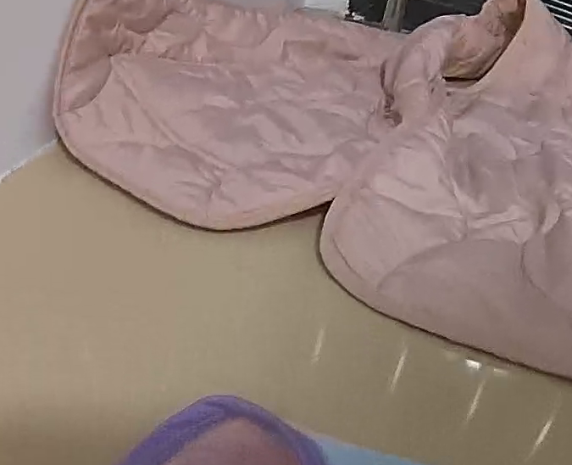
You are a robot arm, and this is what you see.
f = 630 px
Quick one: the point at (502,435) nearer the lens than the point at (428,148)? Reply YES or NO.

YES

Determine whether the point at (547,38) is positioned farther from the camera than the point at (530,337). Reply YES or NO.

YES

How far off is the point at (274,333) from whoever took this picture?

Its depth is about 23.9 cm.

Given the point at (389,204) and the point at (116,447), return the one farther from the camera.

The point at (389,204).

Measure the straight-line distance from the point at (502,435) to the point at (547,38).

It comes to 55.7 cm.

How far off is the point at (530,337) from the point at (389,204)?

~9.6 cm

